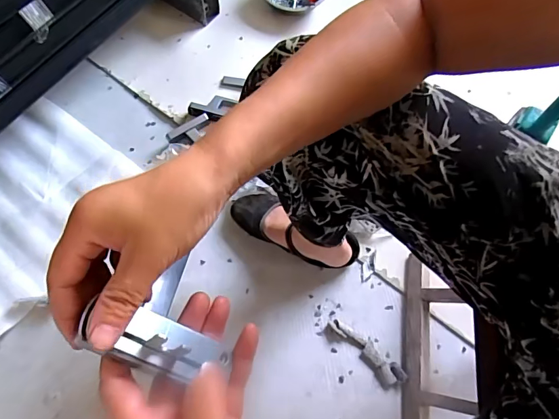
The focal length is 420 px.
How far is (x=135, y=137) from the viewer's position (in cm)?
91.3

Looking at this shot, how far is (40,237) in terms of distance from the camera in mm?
815

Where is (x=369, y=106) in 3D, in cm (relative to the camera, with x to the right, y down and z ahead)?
(7.0, -8.2, 32.7)

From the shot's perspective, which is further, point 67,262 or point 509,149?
point 509,149

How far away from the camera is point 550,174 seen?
406 mm

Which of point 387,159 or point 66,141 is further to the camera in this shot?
point 66,141

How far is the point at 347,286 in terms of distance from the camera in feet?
2.677

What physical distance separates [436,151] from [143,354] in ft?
0.940

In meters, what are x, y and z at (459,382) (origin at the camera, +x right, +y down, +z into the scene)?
(0.301, 0.288, 0.753)

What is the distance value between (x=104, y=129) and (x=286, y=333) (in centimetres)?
59.3

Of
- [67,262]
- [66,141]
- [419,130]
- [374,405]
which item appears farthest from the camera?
[66,141]

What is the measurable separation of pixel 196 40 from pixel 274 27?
204 mm

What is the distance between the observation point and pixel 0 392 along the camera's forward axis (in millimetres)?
726

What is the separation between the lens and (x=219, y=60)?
3.290ft

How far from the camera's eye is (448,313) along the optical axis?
0.785 m

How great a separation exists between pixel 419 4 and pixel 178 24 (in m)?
0.872

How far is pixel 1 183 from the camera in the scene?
0.844 metres

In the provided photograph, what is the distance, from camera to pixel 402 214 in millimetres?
423

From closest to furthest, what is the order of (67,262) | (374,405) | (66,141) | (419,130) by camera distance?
1. (67,262)
2. (419,130)
3. (374,405)
4. (66,141)

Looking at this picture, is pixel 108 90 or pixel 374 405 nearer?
pixel 374 405

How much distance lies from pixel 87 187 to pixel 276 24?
0.616m

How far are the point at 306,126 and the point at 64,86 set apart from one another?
886mm

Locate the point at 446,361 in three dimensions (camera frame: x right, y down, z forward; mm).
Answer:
(291, 263, 778)
